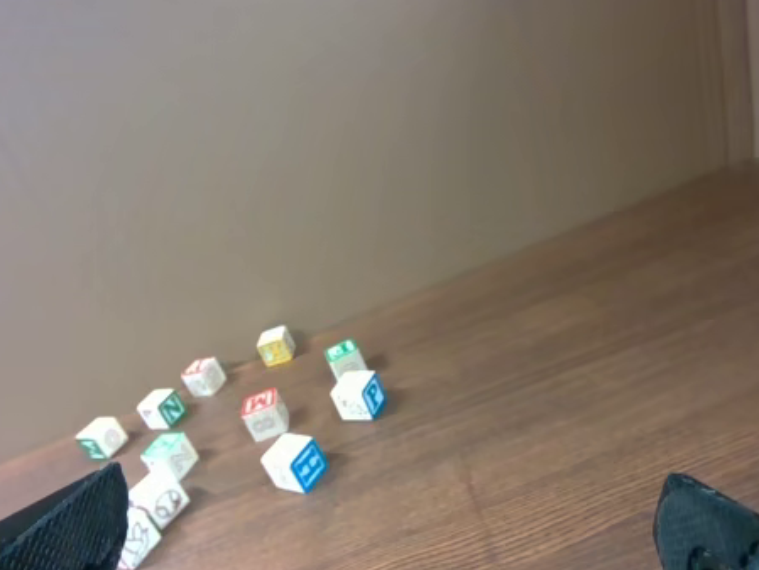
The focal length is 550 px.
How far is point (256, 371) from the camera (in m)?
0.611
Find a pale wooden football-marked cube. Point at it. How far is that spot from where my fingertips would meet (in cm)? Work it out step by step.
Where the fingertips would meet: pixel (390, 499), depth ≈ 9.5 cm
Pale wooden football-marked cube: pixel (293, 459), depth ≈ 39.5 cm
Forward = object depth - fingertip depth = 39.5 - 9.5 = 30.0 cm
Right of the fingertips ≈ -7.1 cm
Down from the fingertips ≈ 8.2 cm
Straight-line distance = sqrt(forward^2 + right^2 + down^2) = sqrt(30.0^2 + (-7.1)^2 + 8.2^2) = 31.9 cm
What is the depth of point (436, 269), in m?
0.643
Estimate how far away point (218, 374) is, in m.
0.605
